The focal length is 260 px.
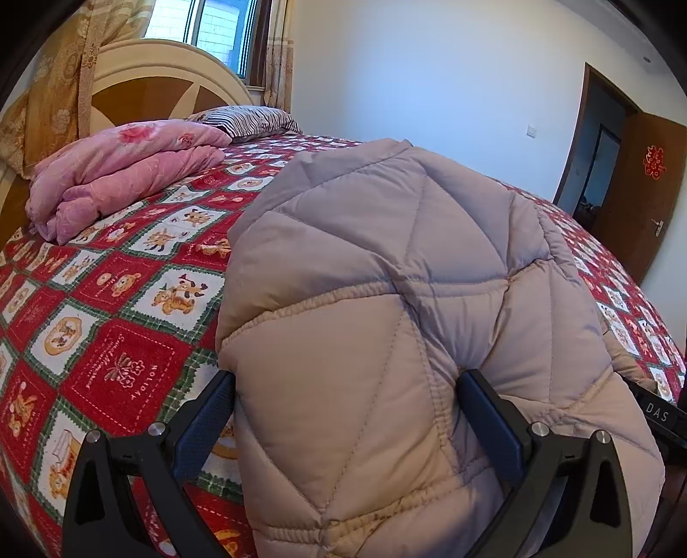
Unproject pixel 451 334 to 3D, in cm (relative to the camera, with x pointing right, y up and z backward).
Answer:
(4.3, -1.6, -10.3)

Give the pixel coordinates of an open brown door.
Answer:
(636,192)

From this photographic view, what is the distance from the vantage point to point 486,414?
78mm

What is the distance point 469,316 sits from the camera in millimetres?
105

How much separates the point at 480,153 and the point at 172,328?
2.320 meters

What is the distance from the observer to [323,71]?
1542mm

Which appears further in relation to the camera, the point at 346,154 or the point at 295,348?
the point at 346,154

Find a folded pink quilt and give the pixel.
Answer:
(113, 167)

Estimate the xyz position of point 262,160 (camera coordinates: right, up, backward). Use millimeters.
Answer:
(-222, 359, -612)

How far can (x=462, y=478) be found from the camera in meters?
0.078

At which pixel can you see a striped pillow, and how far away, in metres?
[249,120], 0.880 metres

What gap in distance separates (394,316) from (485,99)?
7.615 ft

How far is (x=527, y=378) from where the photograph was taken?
9.4 cm

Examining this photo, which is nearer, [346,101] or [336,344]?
[336,344]

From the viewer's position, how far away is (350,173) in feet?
0.432

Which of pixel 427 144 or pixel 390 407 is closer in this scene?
pixel 390 407

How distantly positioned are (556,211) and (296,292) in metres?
1.283

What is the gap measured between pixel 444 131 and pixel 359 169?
2147 millimetres

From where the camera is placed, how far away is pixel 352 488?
0.074 m

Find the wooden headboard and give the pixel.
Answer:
(141, 86)

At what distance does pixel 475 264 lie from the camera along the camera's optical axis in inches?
4.44
